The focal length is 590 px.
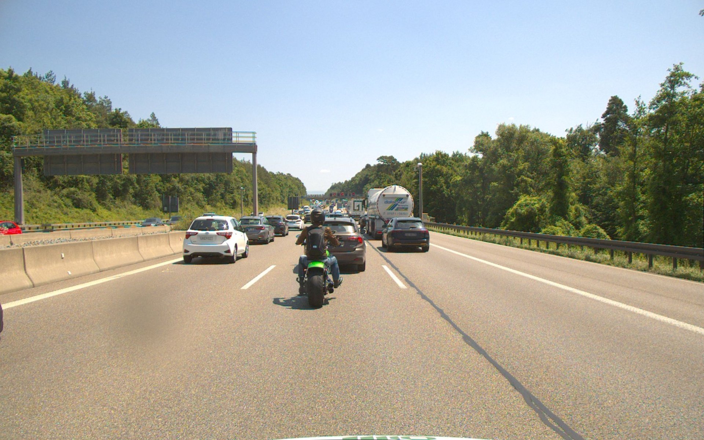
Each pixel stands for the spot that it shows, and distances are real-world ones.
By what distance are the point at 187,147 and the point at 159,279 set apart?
41.4 m

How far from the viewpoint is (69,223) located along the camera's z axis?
222 feet

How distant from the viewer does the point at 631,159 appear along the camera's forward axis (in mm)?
40663

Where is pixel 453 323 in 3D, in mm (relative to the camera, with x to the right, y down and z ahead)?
(1413, 1505, 8711)

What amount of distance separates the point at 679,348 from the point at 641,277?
914 cm

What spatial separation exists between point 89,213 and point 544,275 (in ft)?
226

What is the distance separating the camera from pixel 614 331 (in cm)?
813

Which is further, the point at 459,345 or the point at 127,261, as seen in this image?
the point at 127,261

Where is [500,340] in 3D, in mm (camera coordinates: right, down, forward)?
(1814, 1497, 7530)

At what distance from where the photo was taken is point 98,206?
79237 mm

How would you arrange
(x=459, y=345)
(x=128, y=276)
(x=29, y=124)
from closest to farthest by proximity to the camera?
(x=459, y=345) < (x=128, y=276) < (x=29, y=124)

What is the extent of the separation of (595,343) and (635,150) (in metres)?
37.5

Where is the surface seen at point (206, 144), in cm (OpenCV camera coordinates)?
(-1372, -626, 5389)

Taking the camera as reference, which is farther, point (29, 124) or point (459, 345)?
point (29, 124)

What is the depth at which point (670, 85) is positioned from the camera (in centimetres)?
3563

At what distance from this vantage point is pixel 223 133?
54528 millimetres

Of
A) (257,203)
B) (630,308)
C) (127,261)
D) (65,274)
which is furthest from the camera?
(257,203)

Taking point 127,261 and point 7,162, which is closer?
point 127,261

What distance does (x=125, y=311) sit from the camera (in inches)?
376

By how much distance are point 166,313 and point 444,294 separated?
539 cm

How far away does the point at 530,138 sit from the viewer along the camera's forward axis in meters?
74.3

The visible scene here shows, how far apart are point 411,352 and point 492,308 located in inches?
146

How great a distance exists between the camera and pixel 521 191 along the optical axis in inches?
2624
